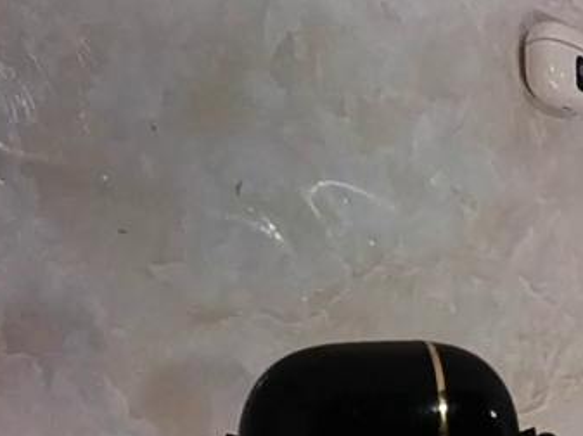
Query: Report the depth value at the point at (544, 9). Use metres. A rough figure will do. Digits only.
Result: 0.31
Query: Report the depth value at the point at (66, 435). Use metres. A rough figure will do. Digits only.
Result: 0.19
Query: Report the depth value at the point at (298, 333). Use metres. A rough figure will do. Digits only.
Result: 0.23
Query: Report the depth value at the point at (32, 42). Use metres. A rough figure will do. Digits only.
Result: 0.19
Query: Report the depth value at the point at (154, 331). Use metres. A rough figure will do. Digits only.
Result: 0.20
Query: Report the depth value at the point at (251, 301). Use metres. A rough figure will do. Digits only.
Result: 0.22
